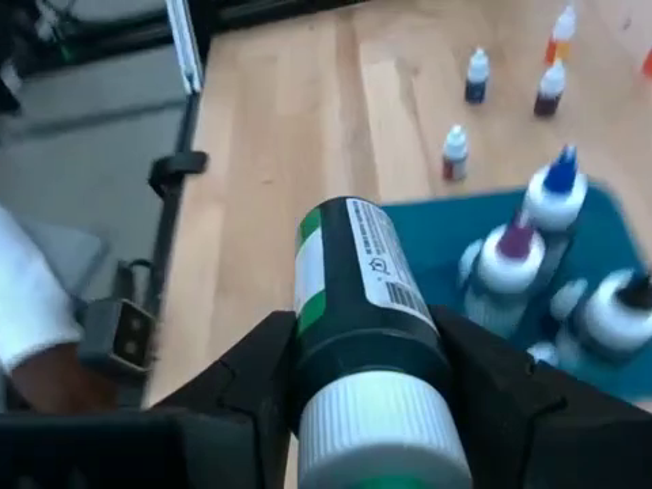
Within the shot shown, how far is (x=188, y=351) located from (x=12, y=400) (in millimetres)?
416

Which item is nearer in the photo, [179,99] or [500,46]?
[500,46]

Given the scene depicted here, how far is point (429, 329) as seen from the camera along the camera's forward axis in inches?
3.32

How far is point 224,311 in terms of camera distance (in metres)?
0.340

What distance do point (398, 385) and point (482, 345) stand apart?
0.020 metres

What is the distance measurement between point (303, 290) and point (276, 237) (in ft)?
0.890

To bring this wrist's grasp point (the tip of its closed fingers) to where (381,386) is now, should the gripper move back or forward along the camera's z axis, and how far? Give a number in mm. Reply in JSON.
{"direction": "back", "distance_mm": 38}

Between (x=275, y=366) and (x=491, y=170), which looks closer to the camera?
(x=275, y=366)

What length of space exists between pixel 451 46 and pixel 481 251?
317 mm

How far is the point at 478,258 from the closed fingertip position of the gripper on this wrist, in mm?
148

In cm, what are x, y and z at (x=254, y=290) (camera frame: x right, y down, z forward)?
(-5.6, 3.6, 34.5)

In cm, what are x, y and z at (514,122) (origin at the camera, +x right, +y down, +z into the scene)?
(16.5, -10.7, 38.8)

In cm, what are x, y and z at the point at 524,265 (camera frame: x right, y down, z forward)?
(10.0, 1.1, 22.1)

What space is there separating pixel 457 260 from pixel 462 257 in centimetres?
3.1

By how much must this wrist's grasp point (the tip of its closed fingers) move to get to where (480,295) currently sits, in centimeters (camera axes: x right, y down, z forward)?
(7.8, 1.0, 13.8)

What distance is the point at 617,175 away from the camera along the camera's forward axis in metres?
0.338

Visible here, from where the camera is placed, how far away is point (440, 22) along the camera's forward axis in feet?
1.615

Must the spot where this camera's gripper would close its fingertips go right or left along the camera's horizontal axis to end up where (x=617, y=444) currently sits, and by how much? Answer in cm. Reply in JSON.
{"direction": "right", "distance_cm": 2.2}

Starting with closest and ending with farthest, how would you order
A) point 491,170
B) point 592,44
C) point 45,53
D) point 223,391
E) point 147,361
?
1. point 223,391
2. point 147,361
3. point 491,170
4. point 592,44
5. point 45,53

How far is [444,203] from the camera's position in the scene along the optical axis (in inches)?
11.48

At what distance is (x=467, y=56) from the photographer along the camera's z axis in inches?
17.74

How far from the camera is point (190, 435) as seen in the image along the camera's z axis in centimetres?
3.5

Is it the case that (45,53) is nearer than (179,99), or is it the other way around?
(179,99)

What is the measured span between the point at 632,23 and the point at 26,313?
66.6cm

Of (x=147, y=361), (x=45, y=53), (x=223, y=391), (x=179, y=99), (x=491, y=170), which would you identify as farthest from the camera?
(x=45, y=53)

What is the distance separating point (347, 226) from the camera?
11.8 cm

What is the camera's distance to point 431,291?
12.36 inches
